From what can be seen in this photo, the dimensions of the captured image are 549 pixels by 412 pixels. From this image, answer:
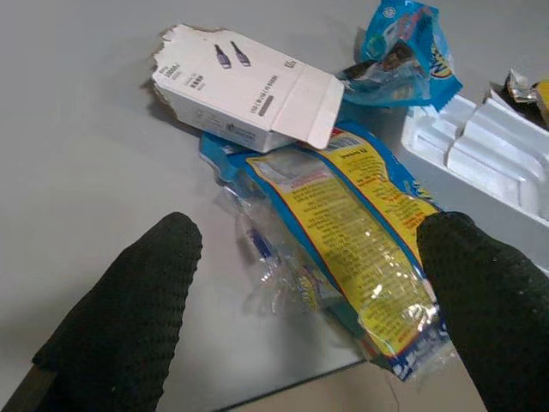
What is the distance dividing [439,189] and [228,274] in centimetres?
14.5

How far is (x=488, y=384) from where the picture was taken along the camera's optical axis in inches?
2.71

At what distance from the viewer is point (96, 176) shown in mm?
178

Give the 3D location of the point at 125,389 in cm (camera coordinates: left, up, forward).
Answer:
(2.6, -3.1, 6.0)

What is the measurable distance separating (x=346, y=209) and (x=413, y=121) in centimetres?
10.1

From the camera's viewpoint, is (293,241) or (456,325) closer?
(456,325)

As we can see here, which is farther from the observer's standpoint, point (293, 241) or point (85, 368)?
point (293, 241)

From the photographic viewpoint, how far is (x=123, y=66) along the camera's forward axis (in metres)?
0.231

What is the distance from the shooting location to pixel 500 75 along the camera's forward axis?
0.392 meters

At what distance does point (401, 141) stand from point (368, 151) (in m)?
0.027

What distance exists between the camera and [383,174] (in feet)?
0.630

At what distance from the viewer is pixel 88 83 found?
21.3 centimetres

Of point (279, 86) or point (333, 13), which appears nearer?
point (279, 86)

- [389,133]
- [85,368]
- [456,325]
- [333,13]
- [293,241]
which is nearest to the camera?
[85,368]

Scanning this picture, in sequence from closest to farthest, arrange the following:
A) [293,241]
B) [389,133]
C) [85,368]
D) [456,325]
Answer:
[85,368] → [456,325] → [293,241] → [389,133]

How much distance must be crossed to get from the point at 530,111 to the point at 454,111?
0.527 feet

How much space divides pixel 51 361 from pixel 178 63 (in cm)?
18.0

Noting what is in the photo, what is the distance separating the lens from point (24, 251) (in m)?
0.148

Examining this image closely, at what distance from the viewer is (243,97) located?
19.7 centimetres

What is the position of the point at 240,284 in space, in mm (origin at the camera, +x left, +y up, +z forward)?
(18, -37, 166)

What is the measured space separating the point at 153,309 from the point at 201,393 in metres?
0.086

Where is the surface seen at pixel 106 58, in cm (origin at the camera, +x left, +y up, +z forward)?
(11.3, 9.6, 23.0)

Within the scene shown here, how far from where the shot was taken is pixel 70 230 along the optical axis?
0.159 metres
